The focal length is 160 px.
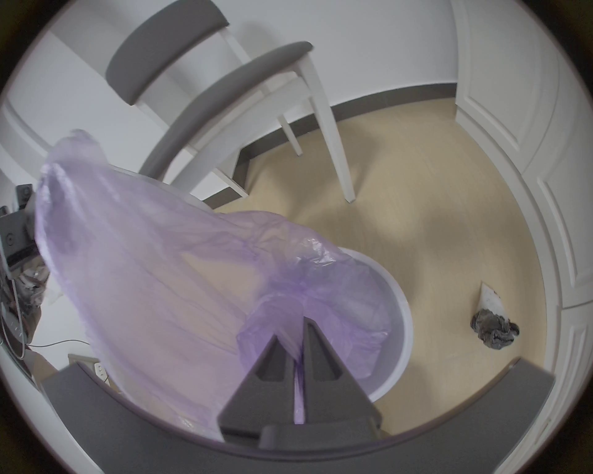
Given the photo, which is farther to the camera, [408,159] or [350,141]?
[350,141]

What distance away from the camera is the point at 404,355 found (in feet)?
0.430

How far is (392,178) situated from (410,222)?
166mm

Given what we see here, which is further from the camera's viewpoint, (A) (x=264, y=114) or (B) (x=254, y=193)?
(B) (x=254, y=193)

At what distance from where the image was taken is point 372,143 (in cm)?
54.0

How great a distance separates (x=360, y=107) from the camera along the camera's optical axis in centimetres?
60.1

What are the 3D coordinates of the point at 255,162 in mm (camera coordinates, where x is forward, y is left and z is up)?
(832, 226, 425)

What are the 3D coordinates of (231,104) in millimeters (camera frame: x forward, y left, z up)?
(168, 87, 180)

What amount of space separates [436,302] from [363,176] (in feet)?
1.443

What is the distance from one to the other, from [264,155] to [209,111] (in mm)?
728

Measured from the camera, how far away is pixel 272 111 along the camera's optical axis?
21.3cm

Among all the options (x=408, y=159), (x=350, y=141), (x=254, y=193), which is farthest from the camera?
(x=254, y=193)

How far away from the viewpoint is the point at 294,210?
585mm

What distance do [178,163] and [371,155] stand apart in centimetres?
79.3

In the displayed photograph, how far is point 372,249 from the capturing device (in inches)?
16.28

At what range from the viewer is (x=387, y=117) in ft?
1.834

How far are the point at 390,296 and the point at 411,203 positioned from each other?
1.208ft

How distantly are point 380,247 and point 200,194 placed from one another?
82.6cm

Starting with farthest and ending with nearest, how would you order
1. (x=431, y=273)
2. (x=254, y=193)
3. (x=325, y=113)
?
(x=254, y=193), (x=431, y=273), (x=325, y=113)

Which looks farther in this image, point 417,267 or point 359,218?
point 359,218

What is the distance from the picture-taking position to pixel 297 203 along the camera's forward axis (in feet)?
1.942

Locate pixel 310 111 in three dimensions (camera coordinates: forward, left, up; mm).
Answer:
(632, -70, 598)

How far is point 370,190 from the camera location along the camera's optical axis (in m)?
0.479
